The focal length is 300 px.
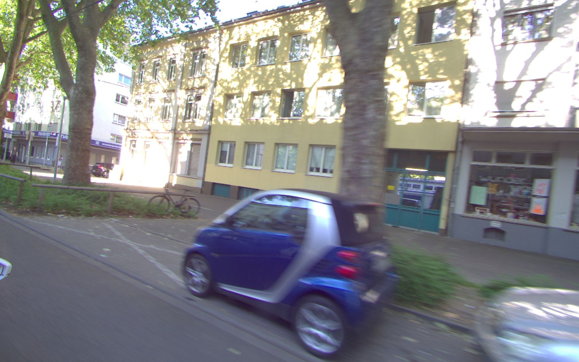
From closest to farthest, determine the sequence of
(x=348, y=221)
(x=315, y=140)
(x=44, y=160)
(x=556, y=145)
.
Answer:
(x=348, y=221)
(x=556, y=145)
(x=315, y=140)
(x=44, y=160)

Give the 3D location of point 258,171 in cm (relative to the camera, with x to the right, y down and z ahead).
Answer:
(-217, -113, 1999)

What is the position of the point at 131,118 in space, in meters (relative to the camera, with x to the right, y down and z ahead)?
(-15.52, -6.61, 28.90)

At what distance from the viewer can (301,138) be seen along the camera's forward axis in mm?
18386

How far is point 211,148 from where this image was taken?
2250 cm

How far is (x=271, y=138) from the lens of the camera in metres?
19.6

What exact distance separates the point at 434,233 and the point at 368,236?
516 inches

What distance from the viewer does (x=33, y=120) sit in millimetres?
41973

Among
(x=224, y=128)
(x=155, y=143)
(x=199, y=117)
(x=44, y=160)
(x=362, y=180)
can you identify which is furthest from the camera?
(x=44, y=160)

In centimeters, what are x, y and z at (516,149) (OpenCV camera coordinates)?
(978, -167, 1290)

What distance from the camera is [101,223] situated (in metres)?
7.93

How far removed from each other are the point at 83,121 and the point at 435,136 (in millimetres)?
15179

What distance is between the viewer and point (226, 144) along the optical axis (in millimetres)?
22220

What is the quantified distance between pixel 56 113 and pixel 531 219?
49.3 metres

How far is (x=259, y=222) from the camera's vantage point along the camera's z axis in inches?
152

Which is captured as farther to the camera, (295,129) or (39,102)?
(39,102)

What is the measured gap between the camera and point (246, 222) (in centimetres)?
396

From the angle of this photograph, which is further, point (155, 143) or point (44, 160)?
point (44, 160)

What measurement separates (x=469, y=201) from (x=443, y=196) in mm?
1299

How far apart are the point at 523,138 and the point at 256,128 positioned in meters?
14.6

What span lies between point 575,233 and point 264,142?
52.5 feet

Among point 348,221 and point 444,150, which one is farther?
point 444,150

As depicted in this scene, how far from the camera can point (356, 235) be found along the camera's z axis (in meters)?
2.93
